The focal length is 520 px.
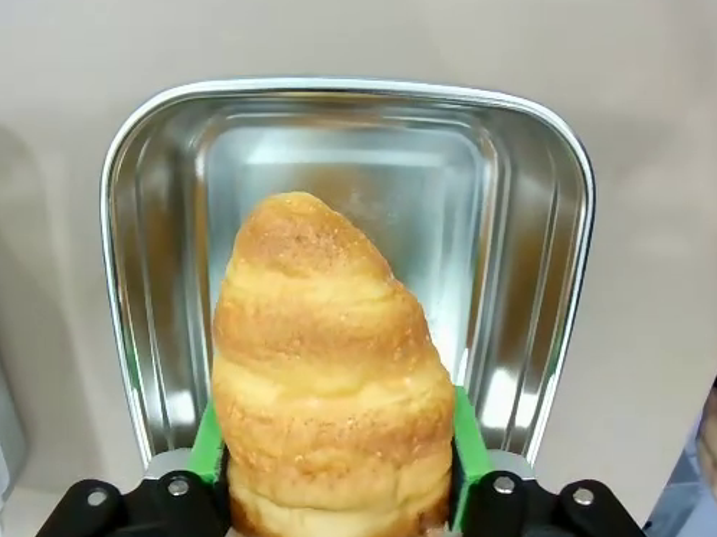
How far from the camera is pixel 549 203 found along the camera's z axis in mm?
146

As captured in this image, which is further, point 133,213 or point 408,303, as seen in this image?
point 133,213

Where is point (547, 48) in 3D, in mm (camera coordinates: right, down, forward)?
(66, -76, 162)

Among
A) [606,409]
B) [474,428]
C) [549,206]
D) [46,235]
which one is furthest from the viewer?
[606,409]

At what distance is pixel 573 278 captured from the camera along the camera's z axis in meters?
0.14

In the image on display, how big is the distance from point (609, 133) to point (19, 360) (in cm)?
26.3

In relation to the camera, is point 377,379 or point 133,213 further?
point 133,213

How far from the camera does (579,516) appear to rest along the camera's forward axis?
8.8 centimetres

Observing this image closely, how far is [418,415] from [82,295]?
0.15 metres

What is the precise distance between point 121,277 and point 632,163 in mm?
180

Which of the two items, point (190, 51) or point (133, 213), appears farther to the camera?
point (190, 51)

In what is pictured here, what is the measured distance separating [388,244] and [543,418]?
8.0cm

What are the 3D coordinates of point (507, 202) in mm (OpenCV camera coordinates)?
(51, -22, 171)

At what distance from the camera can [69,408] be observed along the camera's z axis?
0.21 m

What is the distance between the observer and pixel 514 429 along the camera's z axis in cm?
16.9

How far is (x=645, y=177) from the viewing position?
0.18 meters

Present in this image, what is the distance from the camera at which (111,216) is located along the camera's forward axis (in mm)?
121

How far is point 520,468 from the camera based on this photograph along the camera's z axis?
106 millimetres

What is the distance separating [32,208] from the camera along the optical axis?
0.570 feet

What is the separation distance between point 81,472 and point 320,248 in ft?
0.68

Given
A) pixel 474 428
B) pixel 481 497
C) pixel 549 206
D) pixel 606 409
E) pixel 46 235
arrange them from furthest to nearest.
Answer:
pixel 606 409, pixel 46 235, pixel 549 206, pixel 474 428, pixel 481 497

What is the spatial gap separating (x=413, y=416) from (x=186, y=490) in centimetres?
4.8

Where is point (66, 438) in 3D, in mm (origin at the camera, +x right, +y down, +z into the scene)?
(-139, 82, 214)
